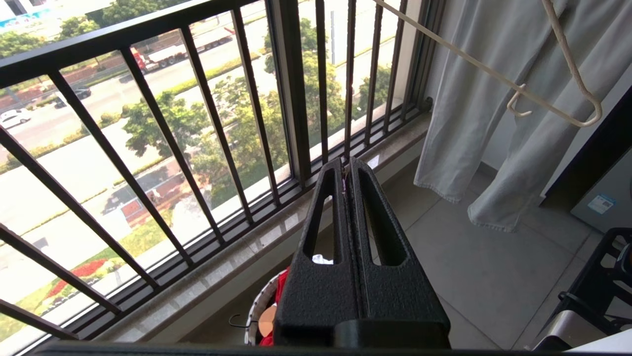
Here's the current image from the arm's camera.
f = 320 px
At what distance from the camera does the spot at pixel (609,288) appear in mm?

The camera is 458 mm from the spot at pixel (609,288).

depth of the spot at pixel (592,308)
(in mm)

Around 440 mm.

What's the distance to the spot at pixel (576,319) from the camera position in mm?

It's about 427 mm away.

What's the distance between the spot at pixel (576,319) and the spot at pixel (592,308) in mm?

Looks like 35 mm.

